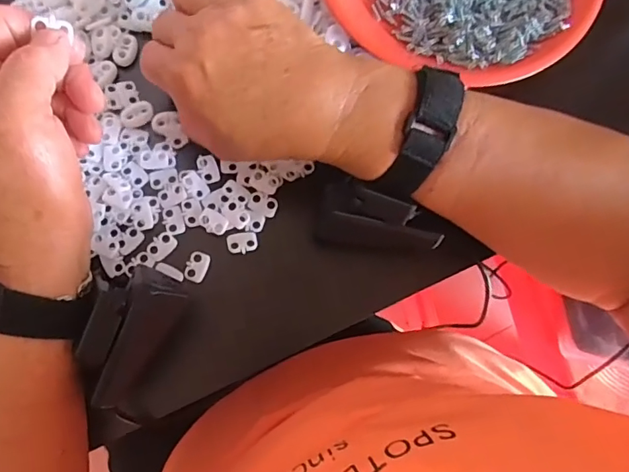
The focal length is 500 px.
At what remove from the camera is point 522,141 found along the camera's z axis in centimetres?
27.4

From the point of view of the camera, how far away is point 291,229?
1.053 feet

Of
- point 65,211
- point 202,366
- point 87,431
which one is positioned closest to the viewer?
point 65,211

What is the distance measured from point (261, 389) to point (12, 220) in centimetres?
23.9

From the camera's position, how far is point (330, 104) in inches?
10.32

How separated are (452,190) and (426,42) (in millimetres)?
131

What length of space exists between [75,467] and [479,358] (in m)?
0.300

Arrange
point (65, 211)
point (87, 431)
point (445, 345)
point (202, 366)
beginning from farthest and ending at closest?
point (445, 345)
point (202, 366)
point (87, 431)
point (65, 211)

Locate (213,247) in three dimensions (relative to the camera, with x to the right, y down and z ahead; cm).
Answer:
(-6.4, 0.7, 30.8)

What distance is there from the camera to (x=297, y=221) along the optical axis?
12.71 inches

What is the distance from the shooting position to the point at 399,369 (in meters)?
0.365

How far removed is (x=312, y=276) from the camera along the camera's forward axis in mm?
319

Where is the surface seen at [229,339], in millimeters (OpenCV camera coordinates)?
(-54, 66, 307)

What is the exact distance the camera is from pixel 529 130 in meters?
0.276

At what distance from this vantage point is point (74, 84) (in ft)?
0.774

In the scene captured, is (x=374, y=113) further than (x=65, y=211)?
Yes

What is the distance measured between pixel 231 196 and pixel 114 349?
127mm

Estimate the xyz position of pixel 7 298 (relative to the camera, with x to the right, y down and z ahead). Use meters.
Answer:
(-0.134, 0.027, 0.199)

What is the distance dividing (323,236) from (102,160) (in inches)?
5.99

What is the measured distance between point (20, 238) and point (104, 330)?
5.7 centimetres

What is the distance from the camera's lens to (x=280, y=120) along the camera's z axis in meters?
0.266

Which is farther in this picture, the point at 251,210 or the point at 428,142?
the point at 251,210

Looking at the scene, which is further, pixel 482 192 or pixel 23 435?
pixel 482 192
